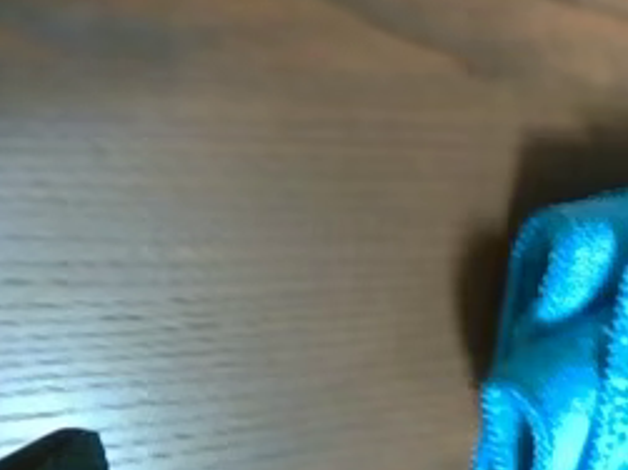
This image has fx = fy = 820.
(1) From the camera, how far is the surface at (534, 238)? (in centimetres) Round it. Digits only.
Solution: 19
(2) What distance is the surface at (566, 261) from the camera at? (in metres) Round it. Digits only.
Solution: 0.18
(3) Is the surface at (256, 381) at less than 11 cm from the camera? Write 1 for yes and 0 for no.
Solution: 0
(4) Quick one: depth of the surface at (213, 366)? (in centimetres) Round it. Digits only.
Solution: 19
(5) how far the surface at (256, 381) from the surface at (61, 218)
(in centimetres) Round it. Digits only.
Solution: 6
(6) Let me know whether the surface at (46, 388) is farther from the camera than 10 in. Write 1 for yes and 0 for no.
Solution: 0
